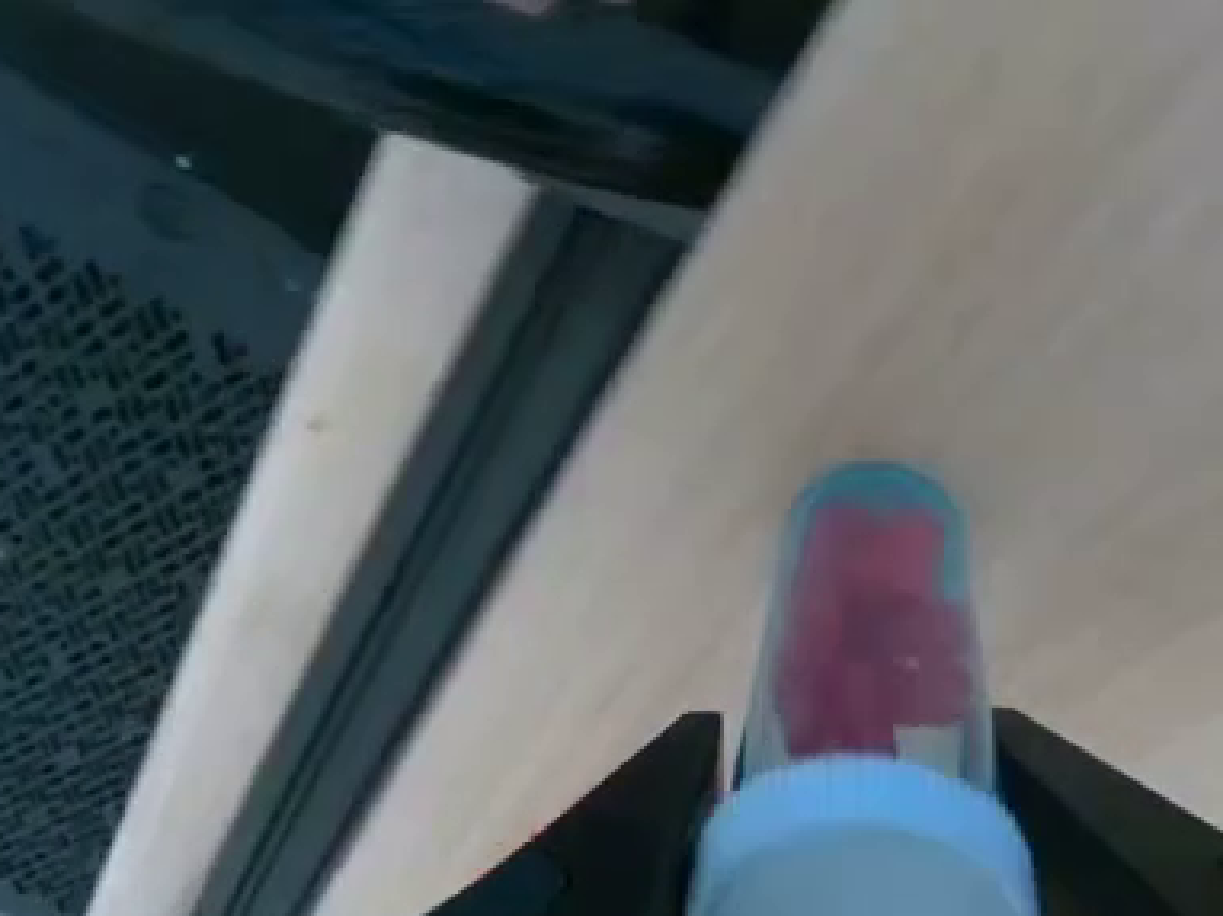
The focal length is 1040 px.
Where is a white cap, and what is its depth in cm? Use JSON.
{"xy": [862, 895], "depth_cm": 7.4}
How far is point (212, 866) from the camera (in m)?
0.22
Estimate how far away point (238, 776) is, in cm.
21.4
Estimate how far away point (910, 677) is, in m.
0.09
